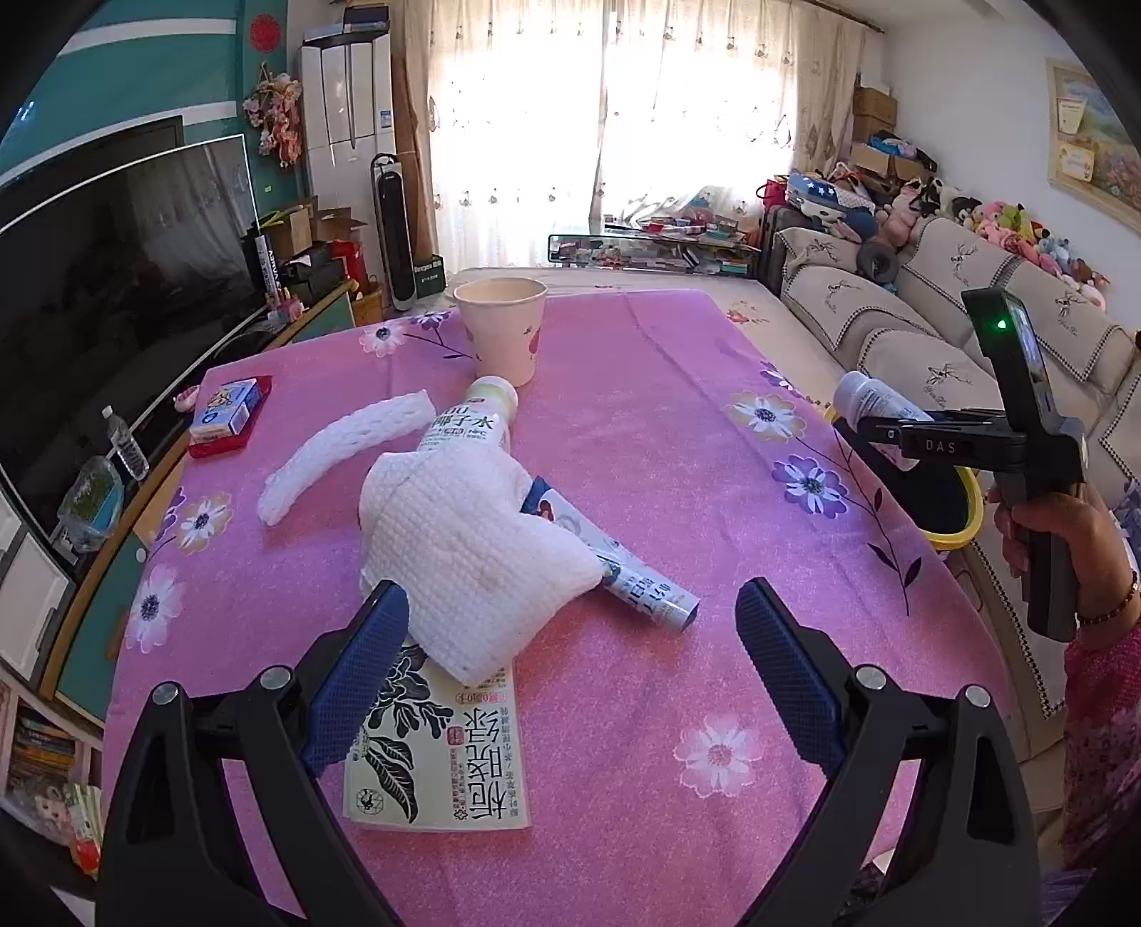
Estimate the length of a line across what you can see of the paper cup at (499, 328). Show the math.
Physical size ≈ 6.4 cm
Endpoints: (463, 323), (539, 335)
Size in the image = √((539 − 463)² + (335 − 323)²) = 77 px
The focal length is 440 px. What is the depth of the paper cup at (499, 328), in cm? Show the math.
Depth = focal length × physical size / size in the image = 440 × 6.4 / 77 = 36.6 cm
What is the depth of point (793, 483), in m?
0.29
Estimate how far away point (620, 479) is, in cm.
29.4
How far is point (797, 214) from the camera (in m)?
1.84
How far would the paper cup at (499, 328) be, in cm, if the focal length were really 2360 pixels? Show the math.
Depth = focal length × physical size / size in the image = 2360 × 6.4 / 77 = 196.2 cm
